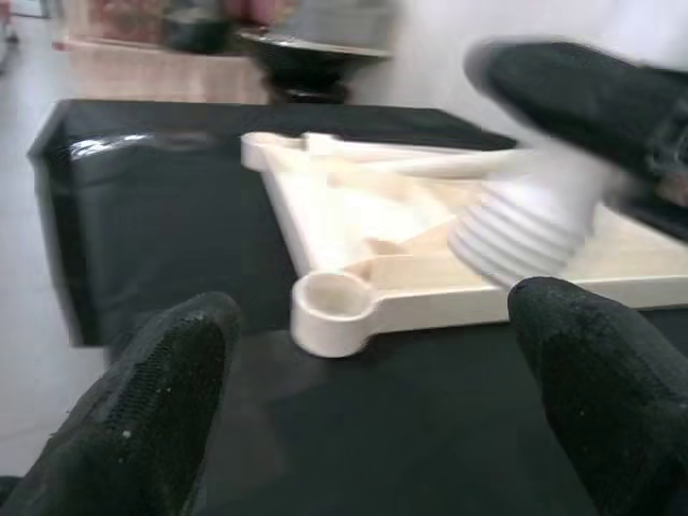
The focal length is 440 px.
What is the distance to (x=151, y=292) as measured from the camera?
36.6cm

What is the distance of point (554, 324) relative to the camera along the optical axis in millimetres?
82

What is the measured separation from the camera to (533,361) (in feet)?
0.295

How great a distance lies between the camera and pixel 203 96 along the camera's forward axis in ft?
4.162

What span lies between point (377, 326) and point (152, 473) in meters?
0.264

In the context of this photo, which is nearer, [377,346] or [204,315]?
[204,315]

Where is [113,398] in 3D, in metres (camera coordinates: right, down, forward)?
(-0.034, 0.020, 0.062)

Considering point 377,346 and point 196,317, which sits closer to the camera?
point 196,317

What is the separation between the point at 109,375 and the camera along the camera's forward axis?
6.8 centimetres

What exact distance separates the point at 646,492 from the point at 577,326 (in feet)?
0.085

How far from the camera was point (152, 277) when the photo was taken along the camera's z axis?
384 millimetres

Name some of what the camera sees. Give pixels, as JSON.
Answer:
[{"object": "corner socket", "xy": [332, 305]}]

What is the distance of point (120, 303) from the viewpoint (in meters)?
0.350

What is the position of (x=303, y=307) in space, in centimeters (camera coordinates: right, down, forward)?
(-3.0, 3.4, 29.9)

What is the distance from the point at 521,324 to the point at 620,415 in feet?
0.105

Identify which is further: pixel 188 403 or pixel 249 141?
pixel 249 141

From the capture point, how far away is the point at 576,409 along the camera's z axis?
0.246 feet
